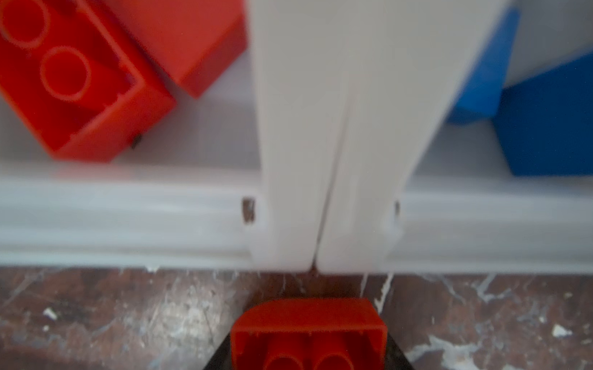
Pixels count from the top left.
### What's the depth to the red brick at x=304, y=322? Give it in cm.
7.6

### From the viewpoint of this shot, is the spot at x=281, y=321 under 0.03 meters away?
Nope.

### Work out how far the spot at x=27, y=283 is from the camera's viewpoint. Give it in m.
0.095

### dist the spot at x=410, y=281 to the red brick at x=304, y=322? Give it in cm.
4.9

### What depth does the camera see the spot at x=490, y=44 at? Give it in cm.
7.5

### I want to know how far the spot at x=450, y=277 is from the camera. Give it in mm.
97

